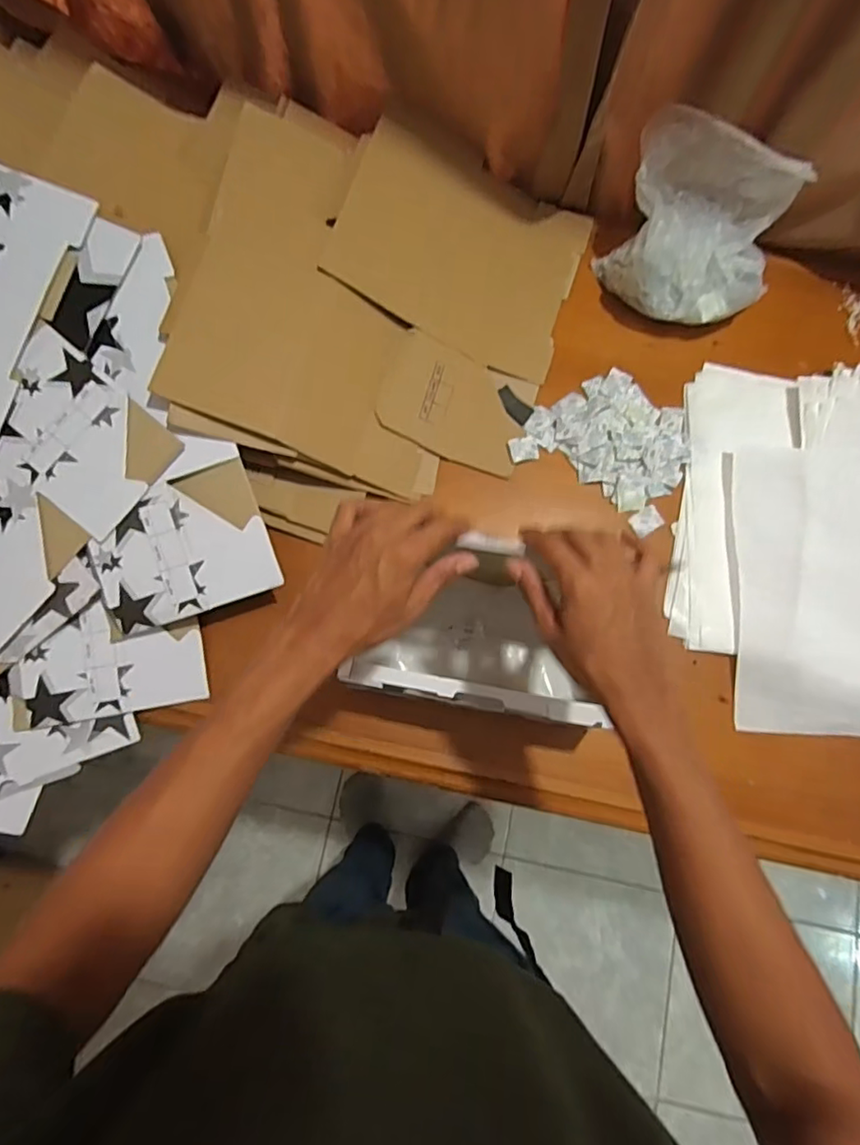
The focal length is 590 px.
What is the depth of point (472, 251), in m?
0.737
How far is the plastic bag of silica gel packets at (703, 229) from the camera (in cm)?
70.8
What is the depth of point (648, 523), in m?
0.722
